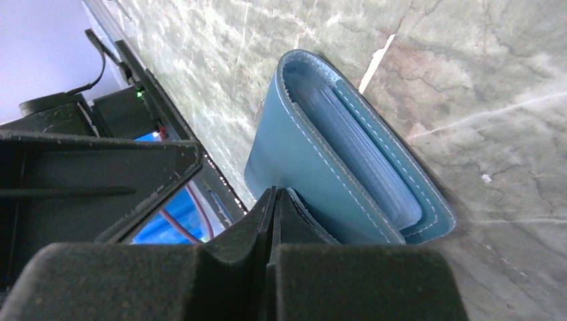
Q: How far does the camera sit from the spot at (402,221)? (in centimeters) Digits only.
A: 9.6
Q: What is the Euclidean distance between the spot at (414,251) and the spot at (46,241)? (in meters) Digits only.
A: 0.148
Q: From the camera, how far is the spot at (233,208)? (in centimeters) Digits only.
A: 31.7
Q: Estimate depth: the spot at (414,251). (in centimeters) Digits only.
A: 3.3
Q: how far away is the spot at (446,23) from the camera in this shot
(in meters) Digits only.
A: 0.065
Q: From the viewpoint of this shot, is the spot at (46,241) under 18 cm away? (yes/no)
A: Yes.
